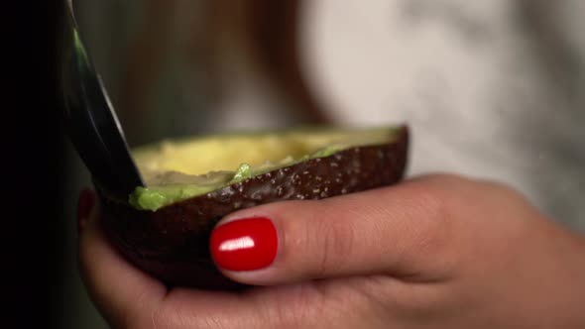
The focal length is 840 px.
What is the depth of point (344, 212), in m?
0.23
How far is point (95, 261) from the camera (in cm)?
25.2
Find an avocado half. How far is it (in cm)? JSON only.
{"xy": [235, 185], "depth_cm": 22.4}
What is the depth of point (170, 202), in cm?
22.1
